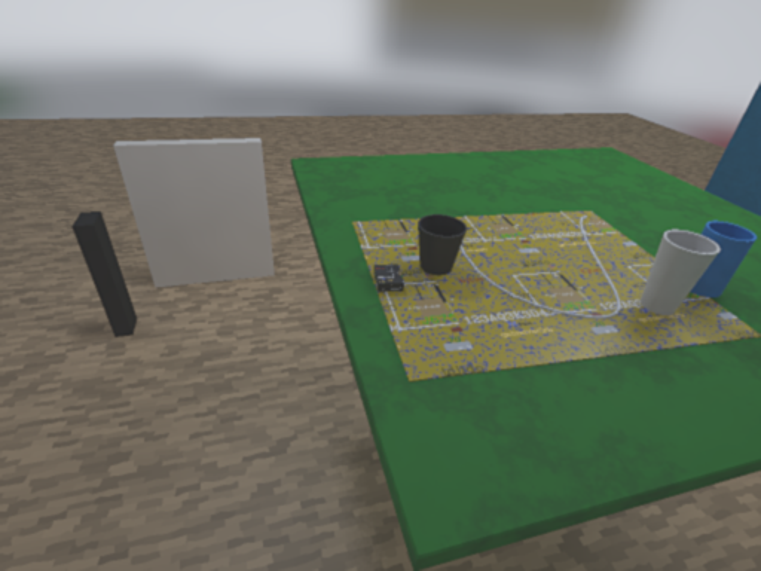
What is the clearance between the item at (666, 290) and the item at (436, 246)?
279 mm
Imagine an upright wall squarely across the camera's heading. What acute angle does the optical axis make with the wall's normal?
35 deg
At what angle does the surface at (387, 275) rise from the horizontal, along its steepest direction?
2 deg
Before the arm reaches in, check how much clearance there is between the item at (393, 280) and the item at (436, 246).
40 mm
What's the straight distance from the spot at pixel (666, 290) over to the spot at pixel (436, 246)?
343 mm
